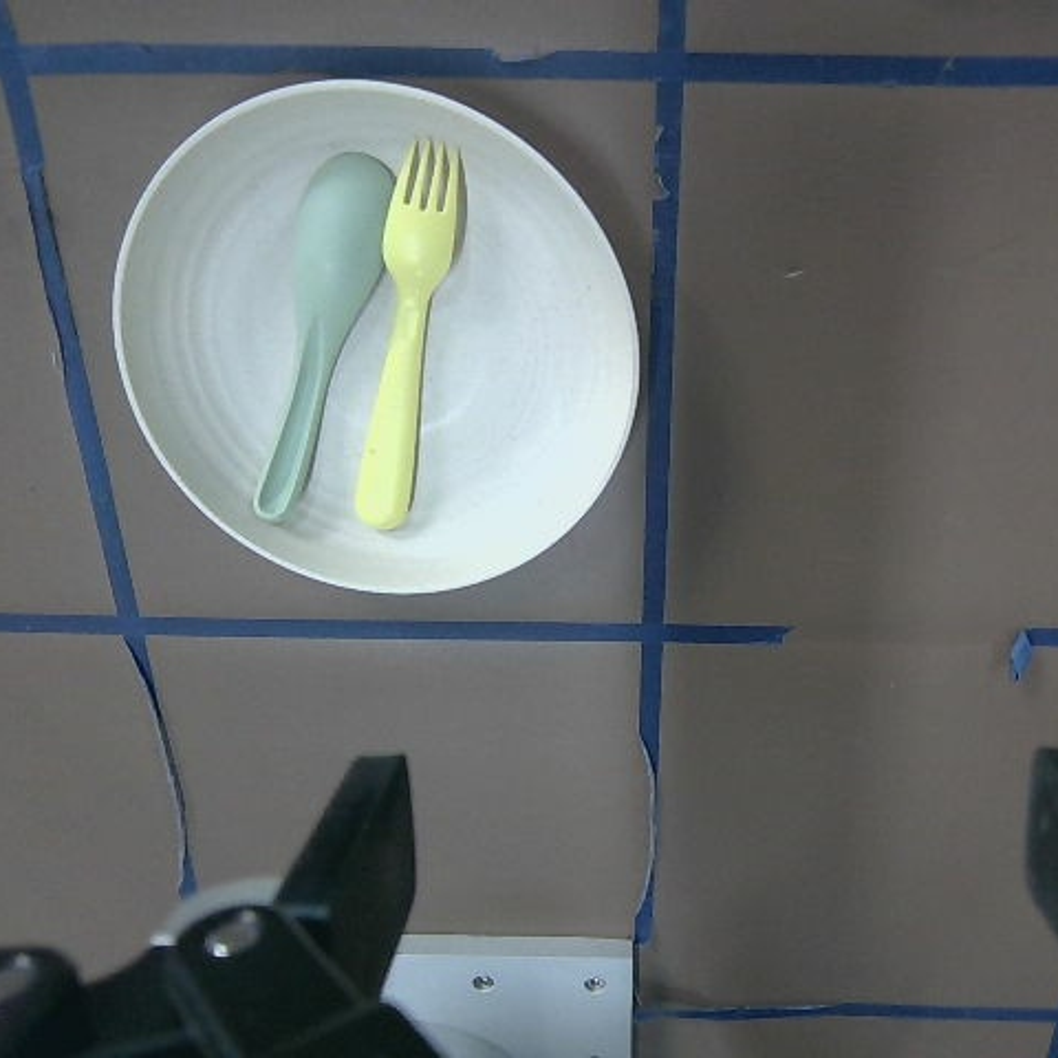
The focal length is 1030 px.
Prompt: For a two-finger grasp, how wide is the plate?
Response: 195 mm

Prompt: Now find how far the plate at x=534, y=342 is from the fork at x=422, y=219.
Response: 64 mm

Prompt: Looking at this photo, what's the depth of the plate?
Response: 409 mm

